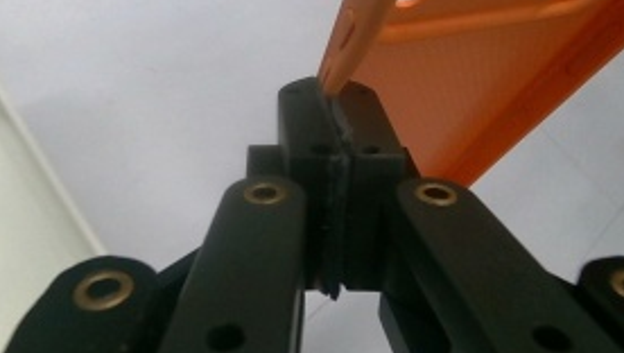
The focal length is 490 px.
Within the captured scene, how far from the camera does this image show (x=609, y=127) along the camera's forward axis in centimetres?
40.5

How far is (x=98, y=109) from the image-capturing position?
0.929 feet

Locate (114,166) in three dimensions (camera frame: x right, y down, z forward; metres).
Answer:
(-0.112, -0.006, 0.272)

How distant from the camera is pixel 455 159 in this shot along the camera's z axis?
0.627 feet

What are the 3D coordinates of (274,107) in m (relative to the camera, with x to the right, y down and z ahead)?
(-0.025, -0.045, 0.321)

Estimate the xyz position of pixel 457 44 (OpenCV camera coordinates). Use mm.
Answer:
(38, -34, 128)

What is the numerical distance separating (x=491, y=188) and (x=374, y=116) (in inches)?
10.43

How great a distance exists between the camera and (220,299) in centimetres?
5.9

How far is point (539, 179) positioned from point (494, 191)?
0.04m

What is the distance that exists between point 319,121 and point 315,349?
18.9 cm

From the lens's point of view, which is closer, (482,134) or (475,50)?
(475,50)

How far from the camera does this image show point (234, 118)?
30.7 centimetres

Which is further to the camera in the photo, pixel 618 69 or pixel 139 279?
pixel 618 69

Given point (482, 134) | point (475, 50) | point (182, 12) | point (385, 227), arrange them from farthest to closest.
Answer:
point (182, 12)
point (482, 134)
point (475, 50)
point (385, 227)

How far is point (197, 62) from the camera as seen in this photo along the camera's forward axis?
318mm

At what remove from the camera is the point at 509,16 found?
12.6cm

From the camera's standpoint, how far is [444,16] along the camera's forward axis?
0.12m

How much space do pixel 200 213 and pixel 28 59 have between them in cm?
14.1

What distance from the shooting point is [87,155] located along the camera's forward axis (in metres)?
0.27

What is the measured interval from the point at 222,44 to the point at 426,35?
0.24 m

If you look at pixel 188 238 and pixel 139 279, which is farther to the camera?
pixel 188 238

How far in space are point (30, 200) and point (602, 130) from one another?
41.2 cm

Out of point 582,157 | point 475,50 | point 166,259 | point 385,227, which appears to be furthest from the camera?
point 582,157
